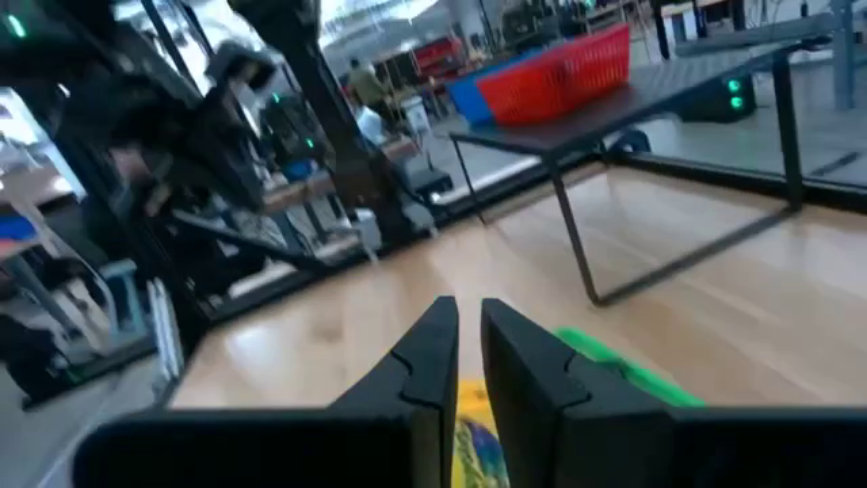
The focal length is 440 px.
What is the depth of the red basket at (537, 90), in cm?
45.5
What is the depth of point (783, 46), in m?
0.368
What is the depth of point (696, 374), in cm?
29.4
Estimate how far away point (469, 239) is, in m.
0.658
